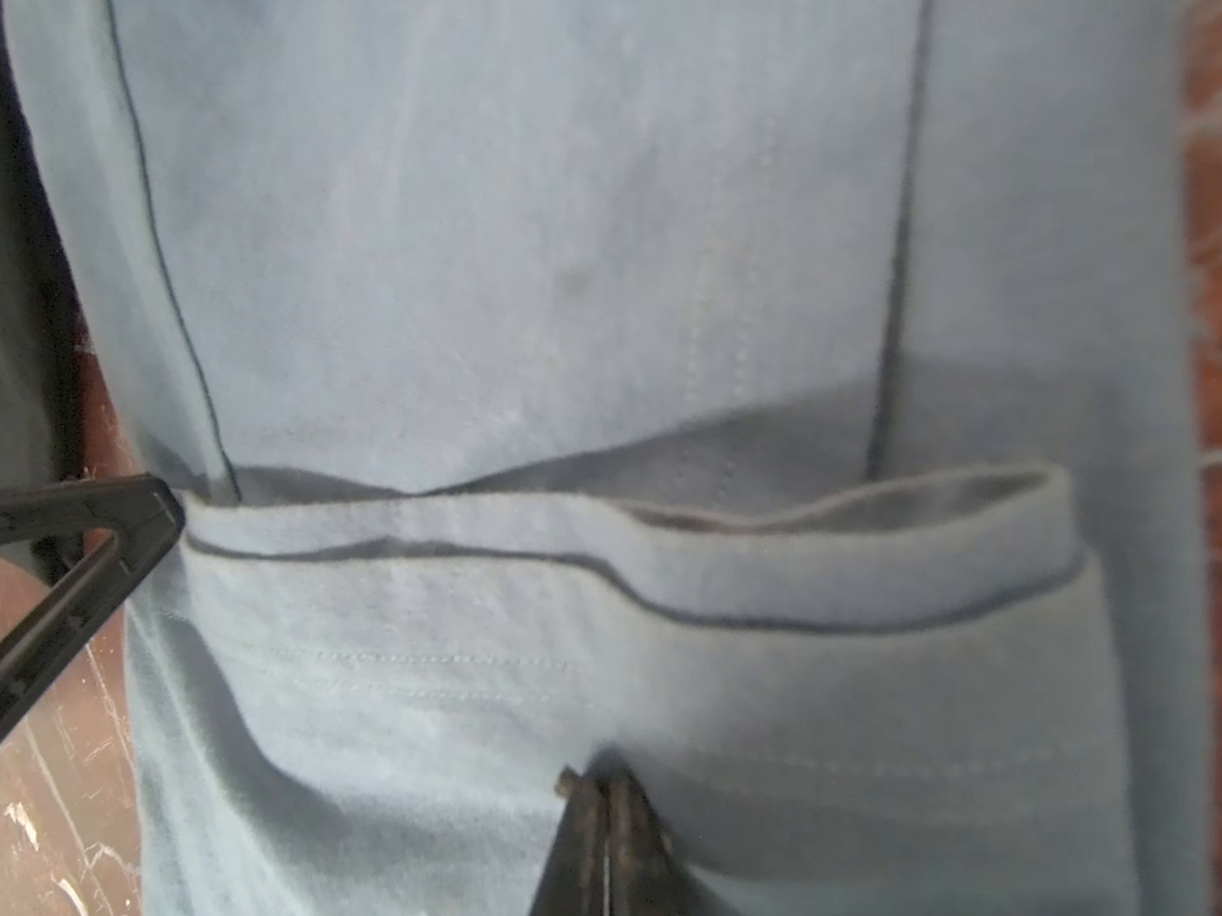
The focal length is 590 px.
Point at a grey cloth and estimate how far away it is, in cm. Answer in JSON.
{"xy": [555, 212], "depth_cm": 8.6}
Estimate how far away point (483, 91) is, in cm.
8.9
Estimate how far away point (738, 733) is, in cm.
8.4
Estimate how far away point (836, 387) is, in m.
0.075
